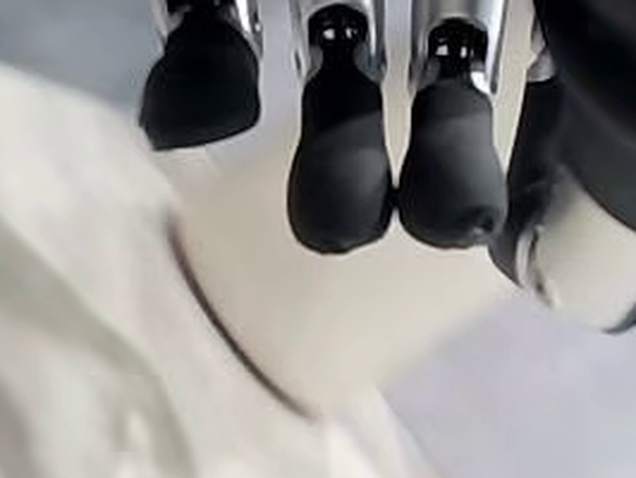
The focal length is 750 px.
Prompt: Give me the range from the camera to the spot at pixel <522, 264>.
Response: 12.7 cm

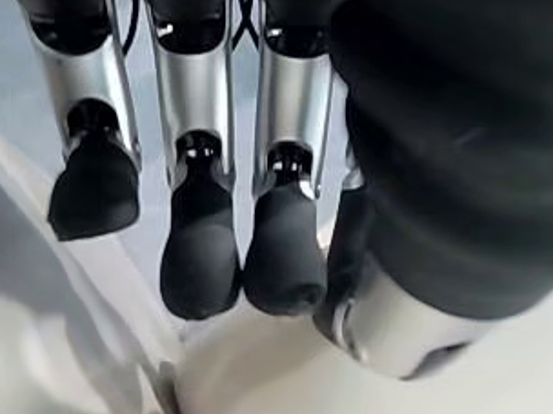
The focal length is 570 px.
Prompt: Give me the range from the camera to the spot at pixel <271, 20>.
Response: 12.5 cm

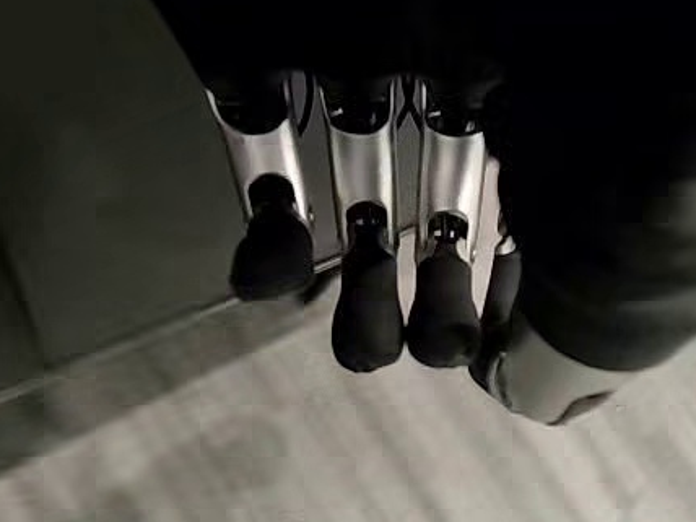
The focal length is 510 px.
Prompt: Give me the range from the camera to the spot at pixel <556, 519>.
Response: 75.3 cm

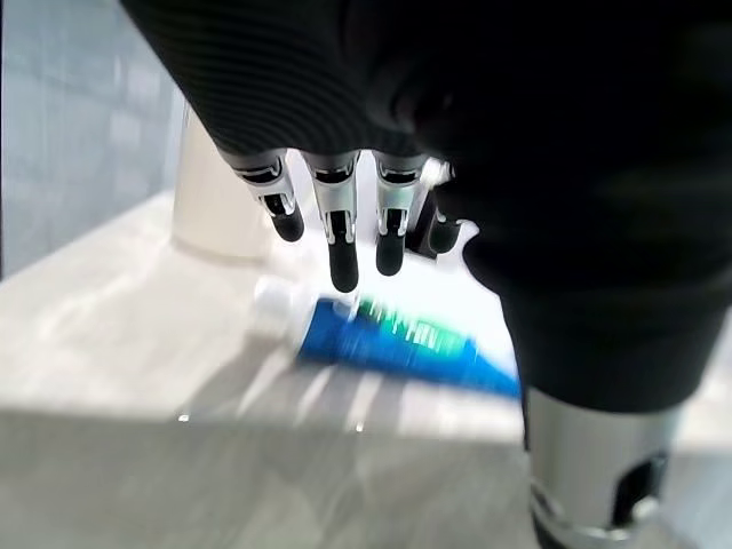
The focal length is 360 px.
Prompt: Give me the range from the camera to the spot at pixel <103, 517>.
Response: 15.7 cm

